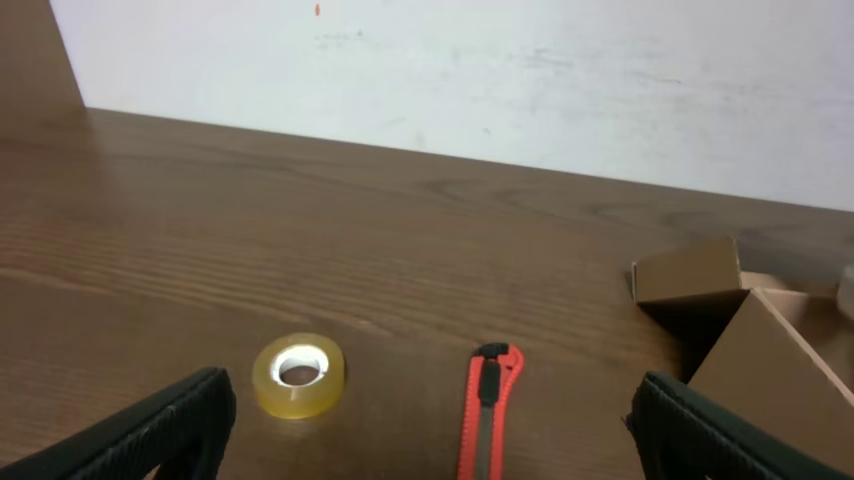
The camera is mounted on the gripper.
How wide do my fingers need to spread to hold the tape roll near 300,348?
approx. 5.5 cm

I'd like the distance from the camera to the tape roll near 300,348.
approx. 28.9 cm

